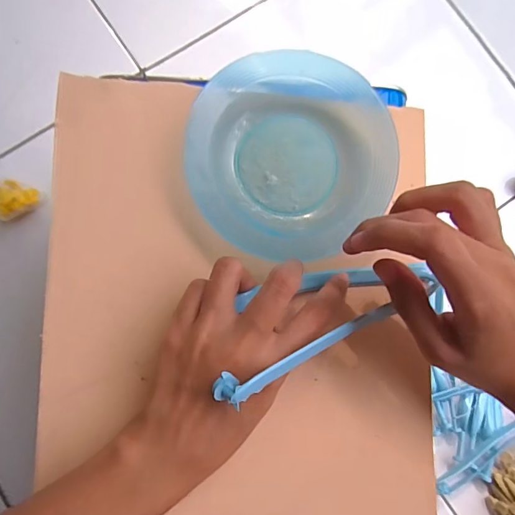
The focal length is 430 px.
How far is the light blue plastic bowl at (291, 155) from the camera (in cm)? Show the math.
Endpoints: (183, 155), (399, 155)
Physical size: about 13.6 cm
Apparent size = 399 - 183 = 216 px
Distance from the camera = focal length * physical size / apparent size = 430 * 13.6 / 216 = 27.1 cm
